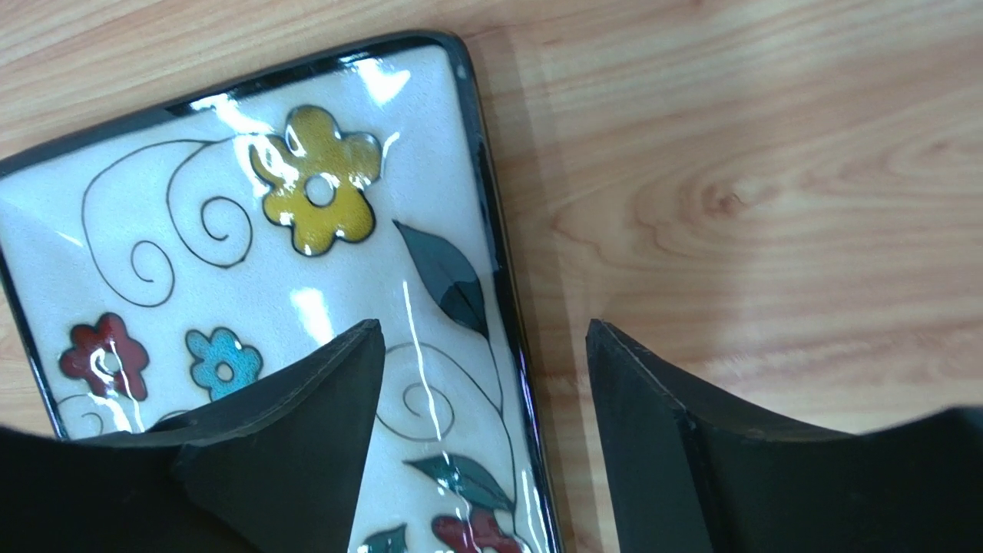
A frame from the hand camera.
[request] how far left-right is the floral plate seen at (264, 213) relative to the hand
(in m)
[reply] left: 0.075 m
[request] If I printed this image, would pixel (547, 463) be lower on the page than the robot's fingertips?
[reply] yes
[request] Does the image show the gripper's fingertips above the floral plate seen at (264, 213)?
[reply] no
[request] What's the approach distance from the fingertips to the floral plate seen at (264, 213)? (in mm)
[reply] about 41 mm
